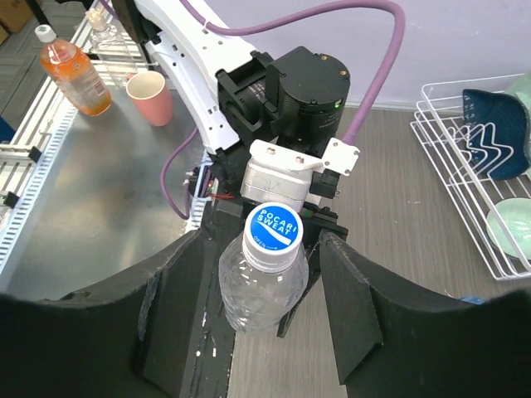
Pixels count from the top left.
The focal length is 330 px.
### Give the depth of the labelled bottle at (108, 41) relative to the camera. Give it in centimeters.
72.3 cm

### The white cap at (274, 230) width? Give it in centimeters.
2.7 cm

### Compute the norm of the vector from the white cap at (274, 230) to the labelled bottle at (108, 41). Give it in centimeters.
76.5 cm

